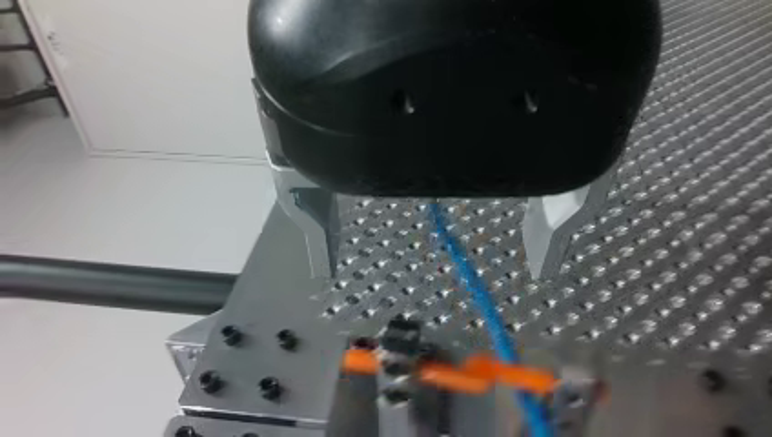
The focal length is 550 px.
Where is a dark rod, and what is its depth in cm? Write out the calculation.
Pixel: (50, 279)
Edges: (114, 307), (118, 267)
Size in the image = sqrt((118 - 114)^2 + (307 - 267)^2) = 40 px
Real size: about 2.7 cm
Distance from the camera = focal length * real size / size in the image = 550 * 2.7 / 40 = 37.1 cm
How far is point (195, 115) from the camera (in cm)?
158.1
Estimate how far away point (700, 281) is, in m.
0.327
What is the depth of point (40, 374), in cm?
113.9
